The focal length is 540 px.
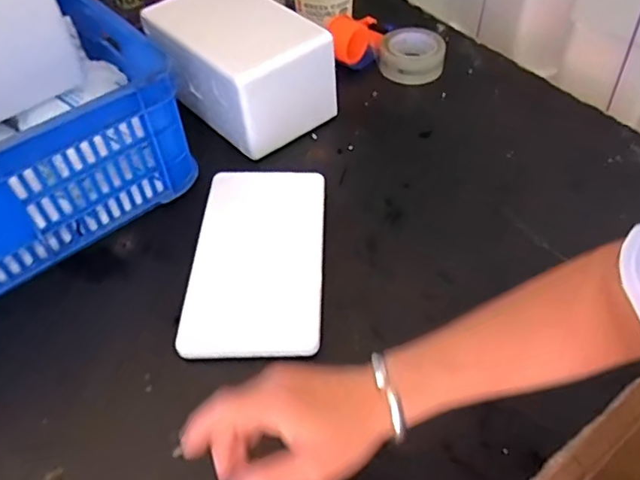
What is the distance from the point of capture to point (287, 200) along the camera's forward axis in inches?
27.16

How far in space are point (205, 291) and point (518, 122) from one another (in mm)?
521

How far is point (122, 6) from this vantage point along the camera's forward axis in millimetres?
1068

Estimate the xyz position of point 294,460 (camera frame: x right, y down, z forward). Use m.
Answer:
(-0.016, 0.151, 0.391)

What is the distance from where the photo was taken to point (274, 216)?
2.239 ft

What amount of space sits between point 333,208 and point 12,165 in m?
0.356

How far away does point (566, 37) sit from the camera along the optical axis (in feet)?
3.023

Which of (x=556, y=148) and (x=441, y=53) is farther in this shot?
(x=441, y=53)

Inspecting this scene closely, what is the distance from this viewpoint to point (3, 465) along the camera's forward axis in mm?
570

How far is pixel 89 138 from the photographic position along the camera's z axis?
23.44 inches

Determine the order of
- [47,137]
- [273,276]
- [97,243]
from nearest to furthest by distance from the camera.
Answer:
[47,137] < [273,276] < [97,243]

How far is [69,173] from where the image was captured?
60.5 cm

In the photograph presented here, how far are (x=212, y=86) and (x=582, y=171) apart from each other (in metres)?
0.526

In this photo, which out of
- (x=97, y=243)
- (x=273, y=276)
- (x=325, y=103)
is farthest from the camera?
(x=325, y=103)

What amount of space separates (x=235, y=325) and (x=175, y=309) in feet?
0.298

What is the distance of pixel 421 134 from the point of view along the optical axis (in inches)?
31.63

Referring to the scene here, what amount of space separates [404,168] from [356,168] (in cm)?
6.9

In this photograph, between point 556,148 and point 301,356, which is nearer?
point 301,356

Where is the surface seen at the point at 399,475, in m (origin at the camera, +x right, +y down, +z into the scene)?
(0.073, 0.209, 0.499)

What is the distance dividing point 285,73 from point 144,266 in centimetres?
29.4

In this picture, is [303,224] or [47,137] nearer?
[47,137]

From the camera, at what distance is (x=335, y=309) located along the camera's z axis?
2.009ft

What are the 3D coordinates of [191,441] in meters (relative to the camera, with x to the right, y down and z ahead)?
(-0.089, 0.140, 0.403)
